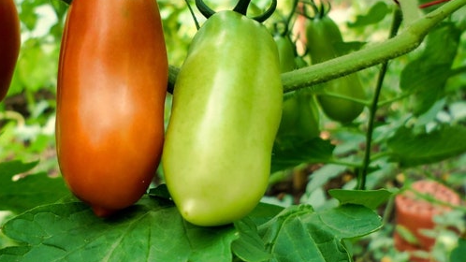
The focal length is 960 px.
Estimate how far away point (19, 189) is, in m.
0.484
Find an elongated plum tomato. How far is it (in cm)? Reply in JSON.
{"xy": [110, 92], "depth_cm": 35.1}
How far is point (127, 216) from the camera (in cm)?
36.7
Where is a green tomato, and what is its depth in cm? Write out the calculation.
Location: (224, 120)
Edges: (207, 225), (240, 15)
Span in the image = sqrt((240 - 207)^2 + (225 - 15)^2) = 213 px
Real span: about 7.6 cm
Depth = focal length * real span / span in the image = 960 * 7.6 / 213 = 34.3 cm
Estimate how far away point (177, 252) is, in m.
0.342
